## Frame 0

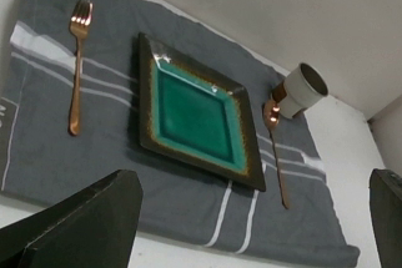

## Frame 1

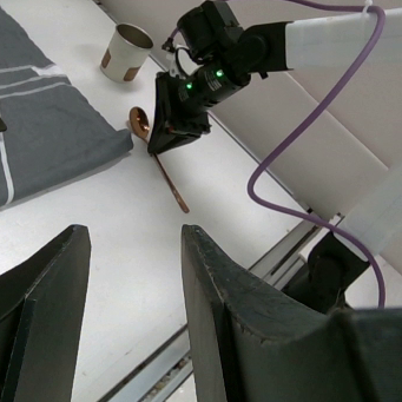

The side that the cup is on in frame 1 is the left.
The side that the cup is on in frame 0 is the right.
